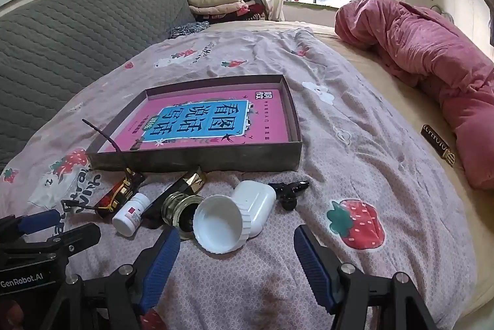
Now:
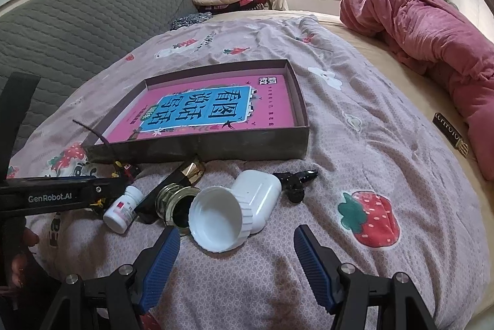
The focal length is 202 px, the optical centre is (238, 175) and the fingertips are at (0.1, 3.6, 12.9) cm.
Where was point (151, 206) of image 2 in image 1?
[156, 212]
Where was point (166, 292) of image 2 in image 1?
[172, 291]
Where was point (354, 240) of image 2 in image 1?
[342, 243]
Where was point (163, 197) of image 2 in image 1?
[169, 205]
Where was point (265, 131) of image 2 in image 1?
[261, 145]
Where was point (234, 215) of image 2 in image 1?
[235, 220]
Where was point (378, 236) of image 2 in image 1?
[363, 240]
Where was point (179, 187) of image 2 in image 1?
[184, 195]
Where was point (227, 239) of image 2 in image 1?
[228, 242]
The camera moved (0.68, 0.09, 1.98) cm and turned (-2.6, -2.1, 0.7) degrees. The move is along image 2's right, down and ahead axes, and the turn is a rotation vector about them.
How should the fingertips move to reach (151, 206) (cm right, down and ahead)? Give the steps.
Same point in image 1: (156, 212)
Lens distortion: too large to triangulate
Estimated depth ~ 17.8 cm
Right of the camera ~ -8.3 cm
Down from the camera ~ 2.9 cm
From the fingertips = (right, down, depth) - fingertips = (-8.3, 2.9, 17.8) - (0.1, 3.6, 12.9) = (-8.4, -0.7, 4.9) cm
Would closing now pinch that exact spot? no
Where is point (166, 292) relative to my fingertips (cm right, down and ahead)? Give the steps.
Same point in image 1: (172, 291)
Lens distortion: large, but it mostly cancels out here
With the camera's turn undone = (172, 291) rotated by (2.6, 2.1, -0.7) degrees = (183, 279)
Shift in x = 183 - 166 = 17 px
Pixels from centre = 183 - 238 = -55 px
Depth = (focal length * move right - pixels from centre * move ahead) / shift = (202 * 0.68 - (-55) * 1.98) / 17 = (137.36 - (-108.9)) / 17 = 246.26 / 17 = 14.5 cm
Right of the camera ~ -6.2 cm
Down from the camera ~ 10.1 cm
From the fingertips = (right, down, depth) - fingertips = (-6.2, 10.1, 14.5) - (0.1, 3.6, 12.9) = (-6.3, 6.5, 1.6) cm
Would closing now pinch that exact spot? no
